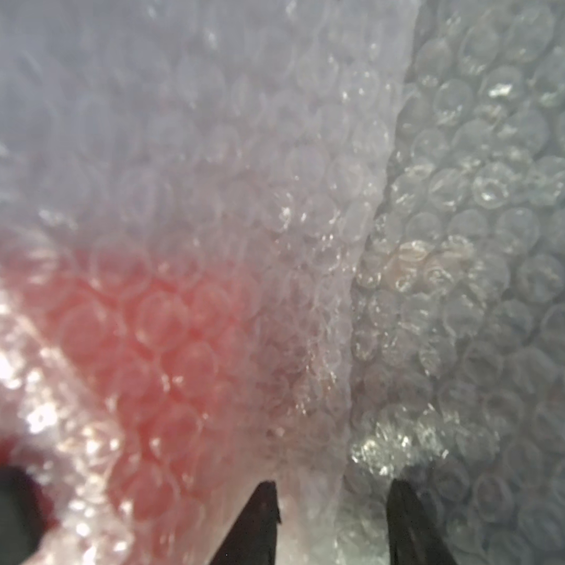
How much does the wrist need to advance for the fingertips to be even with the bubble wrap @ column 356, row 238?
around 0.030 m
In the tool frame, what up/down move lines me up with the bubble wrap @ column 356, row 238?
up 0.060 m
